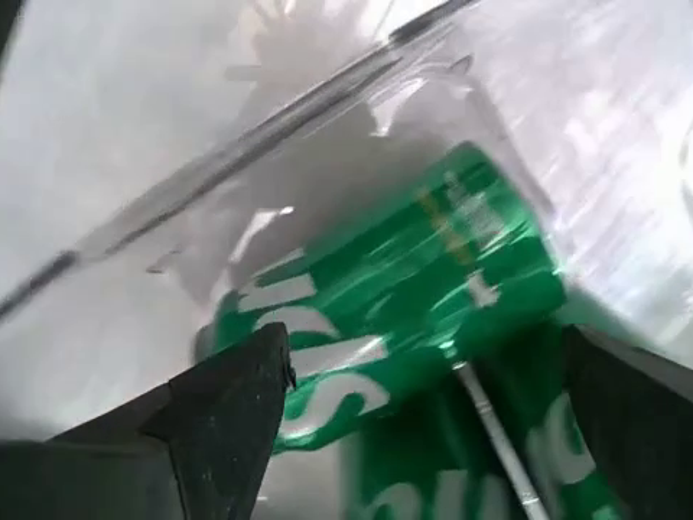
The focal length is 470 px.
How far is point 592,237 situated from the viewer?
0.206 meters

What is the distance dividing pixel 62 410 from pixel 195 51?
172 mm

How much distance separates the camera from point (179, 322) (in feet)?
0.695

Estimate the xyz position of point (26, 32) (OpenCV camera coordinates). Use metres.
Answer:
(-0.111, -0.079, 0.172)

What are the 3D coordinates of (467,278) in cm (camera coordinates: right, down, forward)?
(3.5, 0.5, 13.4)

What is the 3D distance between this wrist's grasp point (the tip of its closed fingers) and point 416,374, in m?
0.040

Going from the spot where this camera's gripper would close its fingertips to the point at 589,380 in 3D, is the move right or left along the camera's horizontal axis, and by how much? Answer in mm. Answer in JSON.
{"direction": "right", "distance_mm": 28}

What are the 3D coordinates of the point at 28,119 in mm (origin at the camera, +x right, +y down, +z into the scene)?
(-117, -52, 182)

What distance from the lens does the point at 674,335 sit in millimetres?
226

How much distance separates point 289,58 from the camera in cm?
17.7

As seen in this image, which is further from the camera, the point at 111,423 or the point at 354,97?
the point at 354,97

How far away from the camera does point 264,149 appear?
0.189 meters

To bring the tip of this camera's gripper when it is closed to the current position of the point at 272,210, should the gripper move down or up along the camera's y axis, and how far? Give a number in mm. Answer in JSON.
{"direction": "up", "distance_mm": 39}

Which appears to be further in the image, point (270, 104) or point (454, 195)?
point (270, 104)

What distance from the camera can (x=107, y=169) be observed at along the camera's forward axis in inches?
7.46

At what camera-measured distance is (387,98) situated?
0.183 metres

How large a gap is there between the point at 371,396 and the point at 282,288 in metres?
0.044

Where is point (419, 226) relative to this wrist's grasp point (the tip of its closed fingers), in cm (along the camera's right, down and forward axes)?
(0.2, -2.9, 3.1)

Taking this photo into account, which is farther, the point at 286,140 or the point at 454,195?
the point at 286,140

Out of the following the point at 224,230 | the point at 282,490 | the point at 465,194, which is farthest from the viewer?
the point at 282,490

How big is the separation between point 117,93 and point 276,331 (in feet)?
0.427

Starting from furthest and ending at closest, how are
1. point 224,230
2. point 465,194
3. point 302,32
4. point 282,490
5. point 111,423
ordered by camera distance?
point 282,490
point 224,230
point 302,32
point 465,194
point 111,423

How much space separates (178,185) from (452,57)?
11.9 centimetres

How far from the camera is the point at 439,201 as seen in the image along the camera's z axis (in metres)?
0.139

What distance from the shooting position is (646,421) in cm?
7.1

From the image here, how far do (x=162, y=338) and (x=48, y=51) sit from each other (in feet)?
0.389
